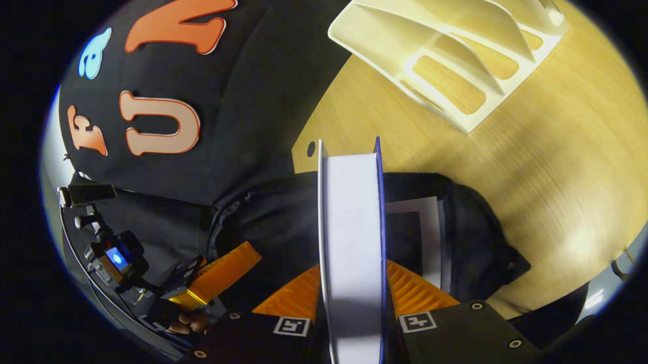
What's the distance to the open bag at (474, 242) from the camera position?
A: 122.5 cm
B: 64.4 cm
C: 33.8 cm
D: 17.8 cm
D
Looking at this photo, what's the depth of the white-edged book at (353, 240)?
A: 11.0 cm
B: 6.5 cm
A
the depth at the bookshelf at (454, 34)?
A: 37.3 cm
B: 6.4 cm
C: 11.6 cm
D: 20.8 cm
D
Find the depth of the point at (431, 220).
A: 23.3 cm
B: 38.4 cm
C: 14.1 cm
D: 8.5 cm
A
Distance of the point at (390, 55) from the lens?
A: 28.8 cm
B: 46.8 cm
A
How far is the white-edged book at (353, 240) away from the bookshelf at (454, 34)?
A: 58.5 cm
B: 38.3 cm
B
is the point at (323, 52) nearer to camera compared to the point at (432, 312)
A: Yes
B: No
B
